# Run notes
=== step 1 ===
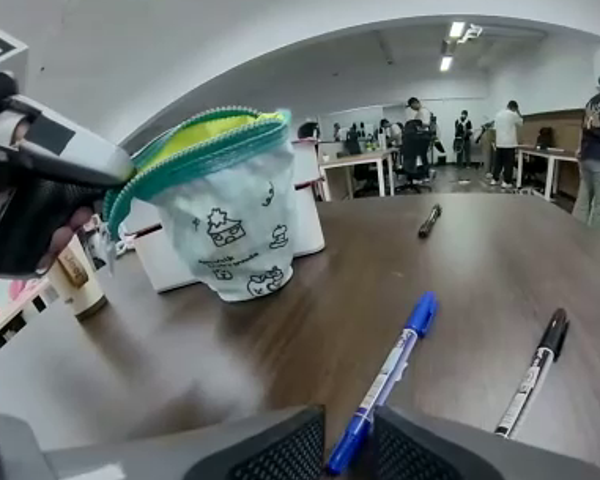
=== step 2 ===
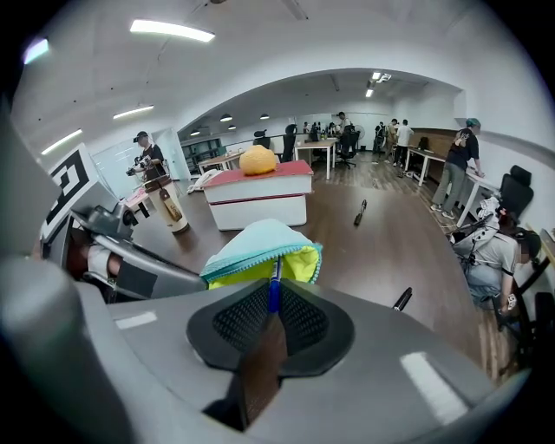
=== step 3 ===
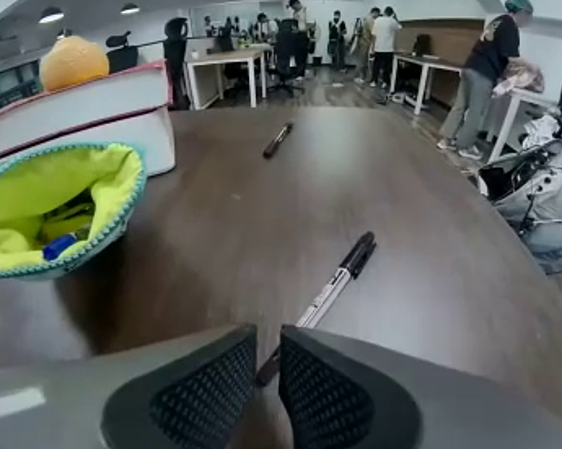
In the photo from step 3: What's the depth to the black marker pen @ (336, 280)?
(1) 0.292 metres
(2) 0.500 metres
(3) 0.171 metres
(3) 0.171 metres
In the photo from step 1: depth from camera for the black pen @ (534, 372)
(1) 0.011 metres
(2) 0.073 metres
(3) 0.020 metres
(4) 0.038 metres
(2) 0.073 metres
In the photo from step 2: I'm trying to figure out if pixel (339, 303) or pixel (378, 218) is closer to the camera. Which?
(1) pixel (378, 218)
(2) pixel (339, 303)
(2) pixel (339, 303)
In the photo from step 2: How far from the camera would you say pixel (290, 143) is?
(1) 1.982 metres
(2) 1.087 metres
(1) 1.982 metres
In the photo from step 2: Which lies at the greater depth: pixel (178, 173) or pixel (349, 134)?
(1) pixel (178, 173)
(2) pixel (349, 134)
(1) pixel (178, 173)
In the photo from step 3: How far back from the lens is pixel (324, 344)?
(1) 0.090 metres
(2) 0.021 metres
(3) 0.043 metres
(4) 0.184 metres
(1) 0.090 metres
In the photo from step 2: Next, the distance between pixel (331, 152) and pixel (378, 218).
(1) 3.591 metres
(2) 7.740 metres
(1) 3.591 metres
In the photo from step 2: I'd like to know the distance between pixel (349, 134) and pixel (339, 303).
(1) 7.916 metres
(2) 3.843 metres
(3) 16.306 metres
(2) 3.843 metres
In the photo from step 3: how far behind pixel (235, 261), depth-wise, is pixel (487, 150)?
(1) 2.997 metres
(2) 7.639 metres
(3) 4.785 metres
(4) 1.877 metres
(4) 1.877 metres
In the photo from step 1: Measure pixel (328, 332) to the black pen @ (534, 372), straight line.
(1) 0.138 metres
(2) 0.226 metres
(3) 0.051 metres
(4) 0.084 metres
(1) 0.138 metres
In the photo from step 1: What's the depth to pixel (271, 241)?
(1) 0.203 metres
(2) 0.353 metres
(1) 0.203 metres
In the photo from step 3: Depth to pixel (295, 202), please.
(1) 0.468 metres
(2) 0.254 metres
(2) 0.254 metres
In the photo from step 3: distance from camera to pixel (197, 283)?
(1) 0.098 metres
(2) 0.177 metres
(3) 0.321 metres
(2) 0.177 metres
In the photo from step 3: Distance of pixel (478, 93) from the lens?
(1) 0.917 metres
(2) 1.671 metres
(2) 1.671 metres
